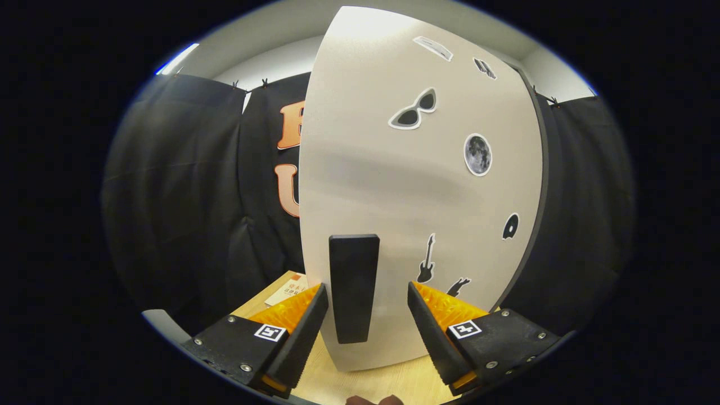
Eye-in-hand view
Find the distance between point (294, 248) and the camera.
37in
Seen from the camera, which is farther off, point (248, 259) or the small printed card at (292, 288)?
point (248, 259)
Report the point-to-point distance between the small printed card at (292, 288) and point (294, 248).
14in
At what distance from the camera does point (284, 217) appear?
36in
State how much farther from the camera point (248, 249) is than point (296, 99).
5in
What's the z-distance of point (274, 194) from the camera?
35in
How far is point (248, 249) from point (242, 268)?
5in
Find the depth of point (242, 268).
34in
